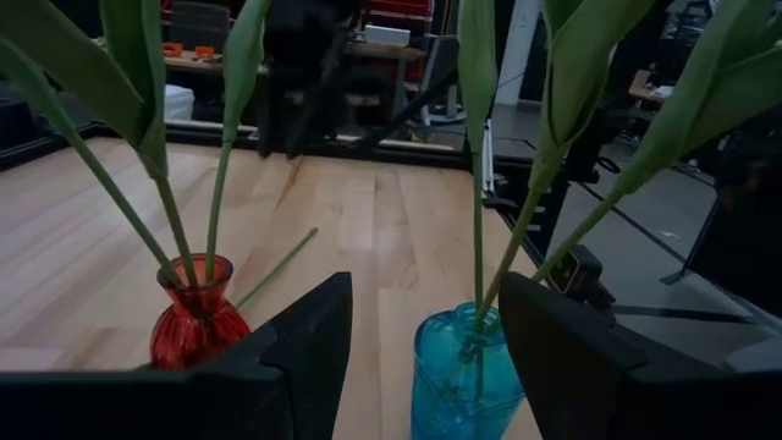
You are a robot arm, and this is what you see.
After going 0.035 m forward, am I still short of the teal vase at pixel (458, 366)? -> yes
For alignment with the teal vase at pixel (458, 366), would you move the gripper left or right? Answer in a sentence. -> Relative to the end effector, the teal vase at pixel (458, 366) falls on the right.
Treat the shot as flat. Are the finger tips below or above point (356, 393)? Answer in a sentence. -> The finger tips appear above point (356, 393) in the shot.
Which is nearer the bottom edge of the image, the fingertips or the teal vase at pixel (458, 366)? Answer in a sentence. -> The teal vase at pixel (458, 366) is closer to the bottom edge than the fingertips.
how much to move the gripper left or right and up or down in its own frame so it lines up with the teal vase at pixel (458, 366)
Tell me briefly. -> It's 0.024 m to the right and 0.087 m down.
